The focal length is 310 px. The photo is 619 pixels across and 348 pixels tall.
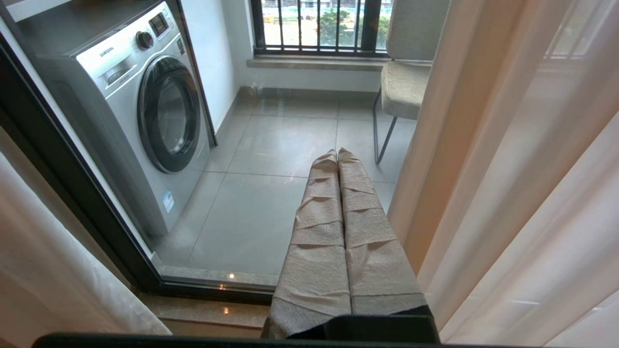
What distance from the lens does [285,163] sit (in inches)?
62.91

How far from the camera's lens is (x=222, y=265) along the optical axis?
1256 mm

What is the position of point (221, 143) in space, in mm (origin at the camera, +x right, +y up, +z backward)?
(-510, 199, -1711)

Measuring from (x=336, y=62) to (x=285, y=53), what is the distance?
0.318 metres

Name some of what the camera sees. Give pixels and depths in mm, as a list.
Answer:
- balcony door (73, 193): 802 mm

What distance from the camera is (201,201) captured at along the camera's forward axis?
4.799ft

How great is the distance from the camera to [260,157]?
64.19 inches

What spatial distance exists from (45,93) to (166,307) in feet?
2.657

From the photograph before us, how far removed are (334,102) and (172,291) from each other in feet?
4.378

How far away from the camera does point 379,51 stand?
1.794m

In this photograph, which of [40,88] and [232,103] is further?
[232,103]

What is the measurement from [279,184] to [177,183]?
1.503 ft

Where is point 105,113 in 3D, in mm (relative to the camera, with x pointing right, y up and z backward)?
(-627, 198, -918)

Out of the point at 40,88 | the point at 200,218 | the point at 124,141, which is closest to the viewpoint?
the point at 40,88

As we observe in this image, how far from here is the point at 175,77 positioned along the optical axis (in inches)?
47.04

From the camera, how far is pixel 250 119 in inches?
72.11

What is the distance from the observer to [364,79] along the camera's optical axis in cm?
182.7

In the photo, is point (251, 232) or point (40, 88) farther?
point (251, 232)
